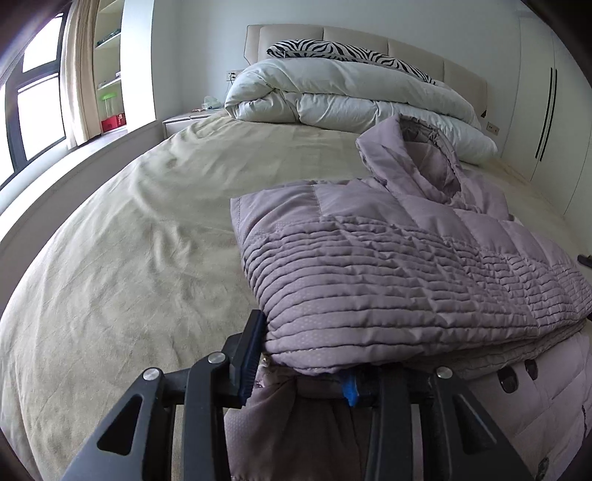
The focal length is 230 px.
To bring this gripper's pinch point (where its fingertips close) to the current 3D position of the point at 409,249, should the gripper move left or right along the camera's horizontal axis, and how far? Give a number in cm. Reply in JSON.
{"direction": "right", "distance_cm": 5.6}

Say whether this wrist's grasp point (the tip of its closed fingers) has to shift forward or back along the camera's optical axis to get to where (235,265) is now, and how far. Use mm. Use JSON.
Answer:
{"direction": "forward", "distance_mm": 51}

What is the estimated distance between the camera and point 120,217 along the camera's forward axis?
0.217 meters

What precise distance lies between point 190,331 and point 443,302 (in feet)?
0.476

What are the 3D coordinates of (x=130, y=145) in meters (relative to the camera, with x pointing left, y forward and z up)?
(0.966, 0.938, 0.638)

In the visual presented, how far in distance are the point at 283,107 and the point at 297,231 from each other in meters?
0.651

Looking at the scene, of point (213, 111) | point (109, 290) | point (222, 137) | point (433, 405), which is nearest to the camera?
point (433, 405)

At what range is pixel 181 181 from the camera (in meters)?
0.291

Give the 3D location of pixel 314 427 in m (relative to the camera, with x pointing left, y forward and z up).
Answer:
(-0.009, 0.086, -0.084)

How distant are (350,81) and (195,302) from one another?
27.43 inches

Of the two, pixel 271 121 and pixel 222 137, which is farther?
pixel 271 121

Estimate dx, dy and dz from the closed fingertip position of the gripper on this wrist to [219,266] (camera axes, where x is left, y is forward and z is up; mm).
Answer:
(63, 48, 25)

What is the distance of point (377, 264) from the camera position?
0.094m

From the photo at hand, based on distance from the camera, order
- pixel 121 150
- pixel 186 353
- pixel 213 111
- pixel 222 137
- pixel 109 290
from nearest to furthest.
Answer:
pixel 186 353 → pixel 109 290 → pixel 222 137 → pixel 121 150 → pixel 213 111

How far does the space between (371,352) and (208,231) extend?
0.633 ft

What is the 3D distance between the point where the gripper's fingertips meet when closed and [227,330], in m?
0.047

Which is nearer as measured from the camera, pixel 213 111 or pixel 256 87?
pixel 256 87

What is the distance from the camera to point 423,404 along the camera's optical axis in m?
0.057

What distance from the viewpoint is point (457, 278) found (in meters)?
0.093

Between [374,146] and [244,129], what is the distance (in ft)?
1.374

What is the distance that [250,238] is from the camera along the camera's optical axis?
0.132 meters

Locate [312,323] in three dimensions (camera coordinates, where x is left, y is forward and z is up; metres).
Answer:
(-0.006, 0.078, -0.024)

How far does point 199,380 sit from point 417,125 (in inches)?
19.67

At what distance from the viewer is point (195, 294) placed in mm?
156

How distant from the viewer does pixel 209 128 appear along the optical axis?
0.558 m

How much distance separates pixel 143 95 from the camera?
3.205 feet

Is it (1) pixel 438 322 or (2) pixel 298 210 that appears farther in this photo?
(2) pixel 298 210
